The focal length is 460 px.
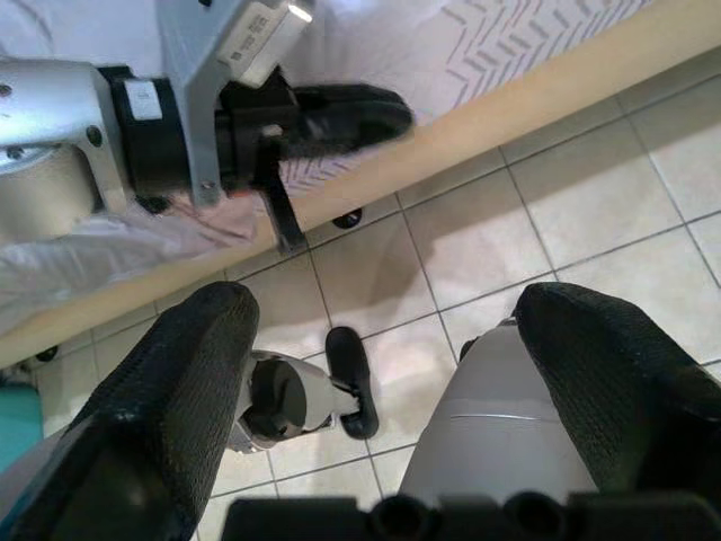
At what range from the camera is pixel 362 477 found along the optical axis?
73.3cm

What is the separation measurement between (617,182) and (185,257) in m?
0.603

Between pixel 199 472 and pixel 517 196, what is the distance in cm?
70.0

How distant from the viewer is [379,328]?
29.63 inches

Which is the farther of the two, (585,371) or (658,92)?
(658,92)

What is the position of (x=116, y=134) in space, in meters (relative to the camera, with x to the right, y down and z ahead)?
(-0.103, -0.055, 0.189)

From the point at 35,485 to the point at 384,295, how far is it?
2.316 feet

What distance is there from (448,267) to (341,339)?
20.7 centimetres

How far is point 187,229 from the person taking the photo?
49.2 centimetres

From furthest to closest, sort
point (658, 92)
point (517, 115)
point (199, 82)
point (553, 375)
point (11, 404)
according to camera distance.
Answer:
point (11, 404) > point (658, 92) > point (517, 115) > point (199, 82) > point (553, 375)

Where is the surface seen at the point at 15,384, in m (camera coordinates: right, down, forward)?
(-0.732, 0.247, 0.952)

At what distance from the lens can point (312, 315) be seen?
0.792 metres

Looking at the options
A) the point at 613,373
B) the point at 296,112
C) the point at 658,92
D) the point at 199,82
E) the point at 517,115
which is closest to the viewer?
the point at 613,373

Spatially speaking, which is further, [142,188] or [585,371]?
[142,188]

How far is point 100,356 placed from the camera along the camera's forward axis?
36.41 inches

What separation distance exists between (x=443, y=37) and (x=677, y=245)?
1.529 ft

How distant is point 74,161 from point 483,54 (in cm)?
37.3

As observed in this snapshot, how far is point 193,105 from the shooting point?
6.87 inches

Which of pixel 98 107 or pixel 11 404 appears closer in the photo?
pixel 98 107

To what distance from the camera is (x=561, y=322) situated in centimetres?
8.7

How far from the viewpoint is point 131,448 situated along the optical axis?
59 millimetres

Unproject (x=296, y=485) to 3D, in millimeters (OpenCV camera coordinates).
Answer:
(-113, 372, 776)

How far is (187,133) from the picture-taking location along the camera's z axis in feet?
0.616
